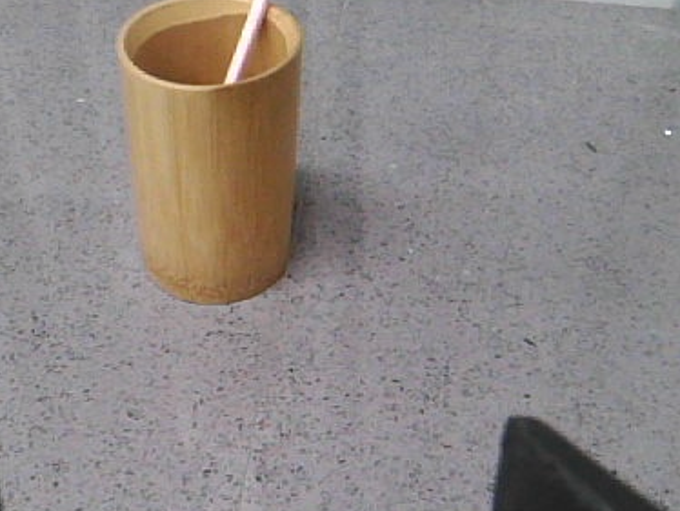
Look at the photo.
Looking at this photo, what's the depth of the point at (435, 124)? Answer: 57.6 centimetres
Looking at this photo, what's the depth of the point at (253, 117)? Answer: 37.1 centimetres
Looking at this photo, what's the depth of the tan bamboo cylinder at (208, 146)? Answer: 37.3 centimetres
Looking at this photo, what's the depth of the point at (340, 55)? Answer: 62.7 centimetres
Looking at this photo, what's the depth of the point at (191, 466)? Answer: 37.7 centimetres
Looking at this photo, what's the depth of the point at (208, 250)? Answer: 41.8 centimetres
